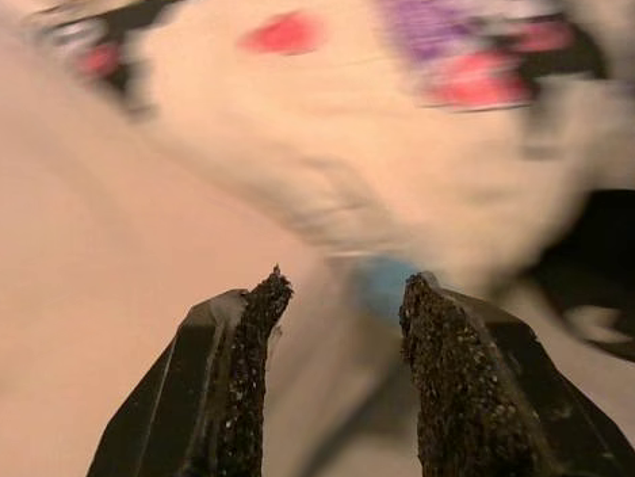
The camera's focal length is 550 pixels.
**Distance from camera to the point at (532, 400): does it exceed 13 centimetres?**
No

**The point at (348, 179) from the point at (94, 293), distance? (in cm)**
23.1

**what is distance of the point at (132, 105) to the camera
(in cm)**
57.0

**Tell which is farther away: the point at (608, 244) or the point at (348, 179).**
point at (608, 244)

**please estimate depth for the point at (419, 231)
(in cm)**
44.2

